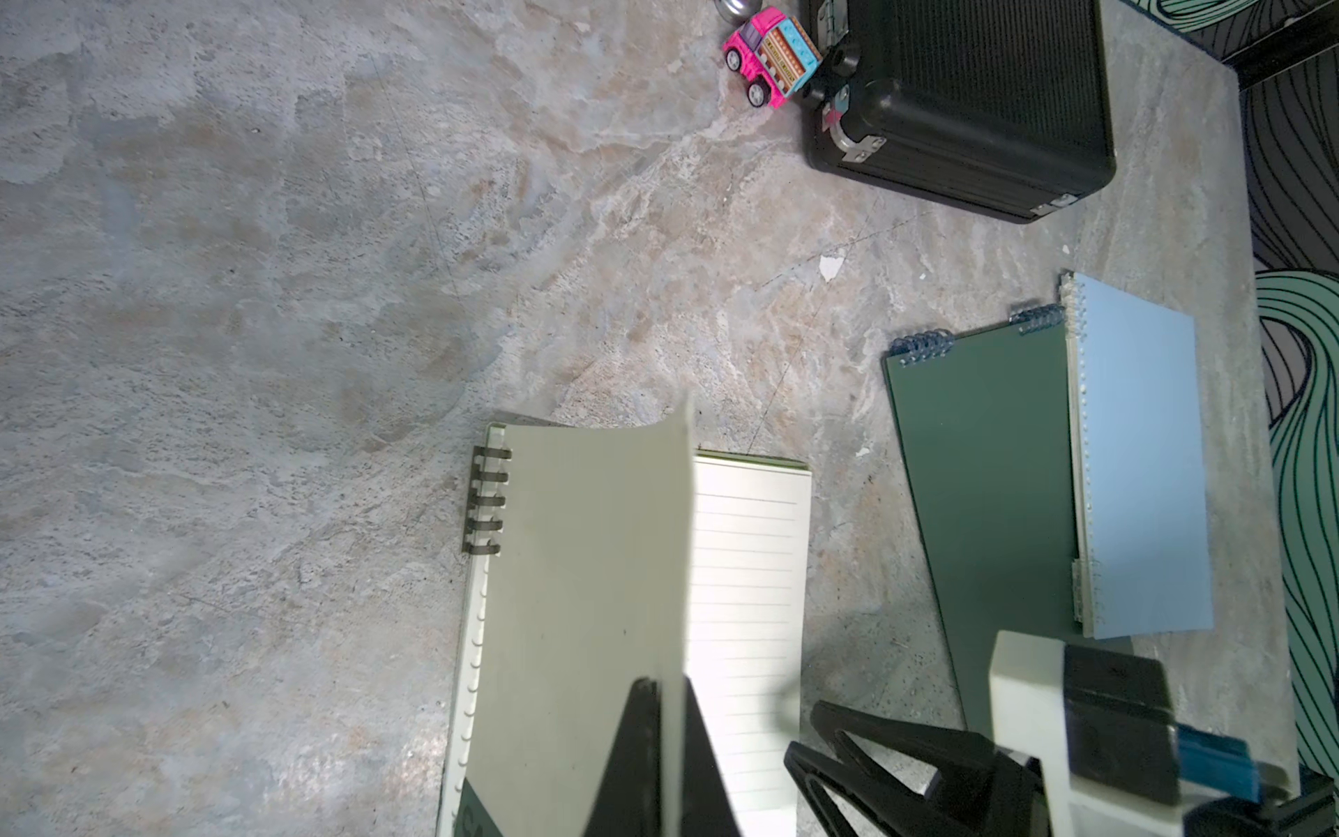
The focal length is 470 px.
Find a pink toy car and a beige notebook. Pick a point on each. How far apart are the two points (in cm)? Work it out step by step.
Pink toy car: at (769, 50), depth ~ 26.1 cm
Beige notebook: at (704, 602), depth ~ 25.4 cm
Difference across the image ~ 28.7 cm
Depth difference = 26.1 - 25.4 = 0.7 cm
Straight-line distance = sqrt(difference across the image**2 + depth difference**2) = sqrt(28.7**2 + 0.7**2) = 28.7 cm
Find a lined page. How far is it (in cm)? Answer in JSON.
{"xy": [750, 507], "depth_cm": 26.6}
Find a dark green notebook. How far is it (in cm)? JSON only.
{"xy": [978, 393], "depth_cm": 33.4}
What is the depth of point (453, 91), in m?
0.23
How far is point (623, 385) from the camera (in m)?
0.25
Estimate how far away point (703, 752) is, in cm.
7.3
